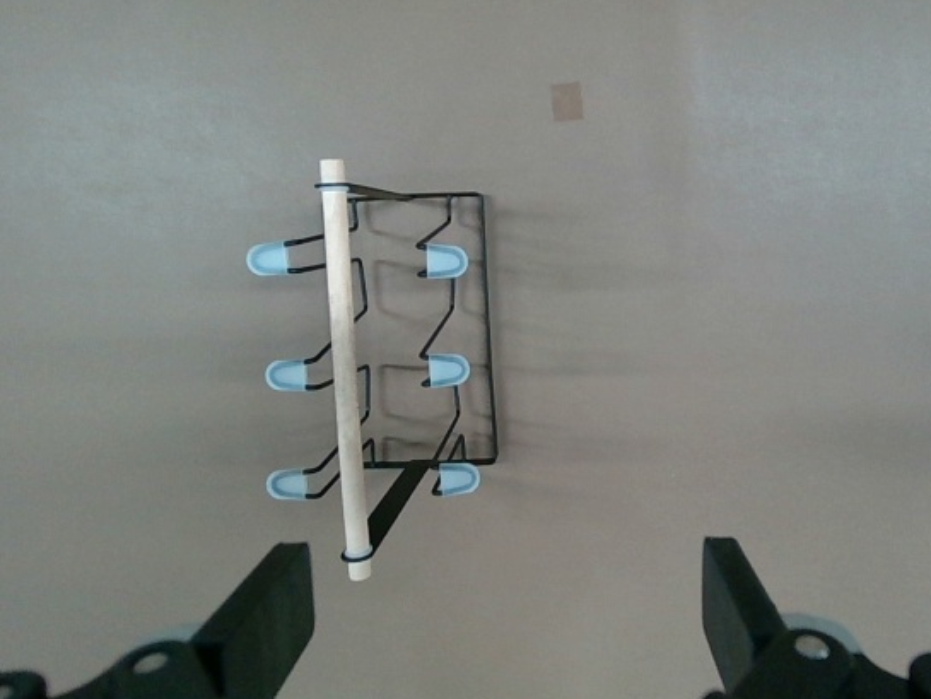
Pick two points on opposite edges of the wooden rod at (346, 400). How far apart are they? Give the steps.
Actual span ~ 24.2 cm
Endpoints: (332, 159), (358, 580)
Apparent span = sqrt((358 - 332)**2 + (580 - 159)**2) = 422 px
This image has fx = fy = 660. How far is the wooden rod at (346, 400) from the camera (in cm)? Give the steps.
Distance from the camera = focal length * actual span / apparent span = 660 * 24.2 / 422 = 37.8 cm
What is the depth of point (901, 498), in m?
0.56
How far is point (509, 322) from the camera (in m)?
0.55
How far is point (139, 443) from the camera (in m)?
0.57
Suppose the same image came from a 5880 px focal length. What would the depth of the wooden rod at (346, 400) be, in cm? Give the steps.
Distance from the camera = focal length * actual span / apparent span = 5880 * 24.2 / 422 = 337.2 cm
